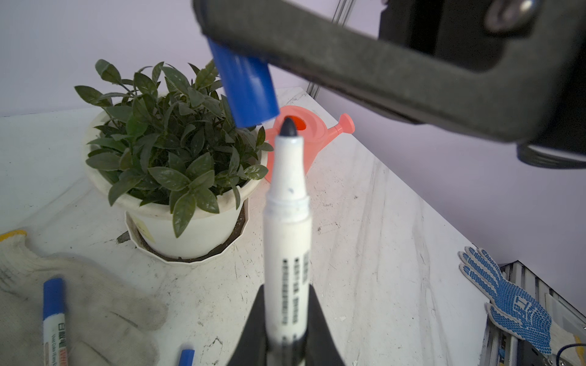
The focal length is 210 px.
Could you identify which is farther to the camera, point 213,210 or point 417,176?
point 417,176

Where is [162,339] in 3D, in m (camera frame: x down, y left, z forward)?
(0.160, 0.134, 0.222)

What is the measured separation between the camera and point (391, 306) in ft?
1.077

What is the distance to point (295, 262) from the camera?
0.186 ft

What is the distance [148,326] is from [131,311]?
0.080 ft

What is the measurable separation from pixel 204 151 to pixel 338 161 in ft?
1.278

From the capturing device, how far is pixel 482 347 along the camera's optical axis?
335 mm

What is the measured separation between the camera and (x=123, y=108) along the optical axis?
0.495ft

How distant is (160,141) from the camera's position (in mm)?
157

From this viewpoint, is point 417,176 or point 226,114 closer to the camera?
point 226,114

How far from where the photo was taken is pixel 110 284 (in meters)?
0.231

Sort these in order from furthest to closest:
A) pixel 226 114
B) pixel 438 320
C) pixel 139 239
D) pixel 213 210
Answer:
pixel 438 320 > pixel 139 239 > pixel 226 114 > pixel 213 210

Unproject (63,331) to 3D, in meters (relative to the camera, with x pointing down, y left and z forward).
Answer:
(0.133, 0.211, 0.193)

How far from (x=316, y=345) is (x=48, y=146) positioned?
0.454 m

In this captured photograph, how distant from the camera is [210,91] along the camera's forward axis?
0.192m

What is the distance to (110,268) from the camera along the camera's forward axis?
244mm

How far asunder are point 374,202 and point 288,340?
450 millimetres

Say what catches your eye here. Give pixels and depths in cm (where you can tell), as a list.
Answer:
- potted plant (177, 152): 17.5 cm
- pen (287, 237)
- blue cap (246, 85): 5.4 cm
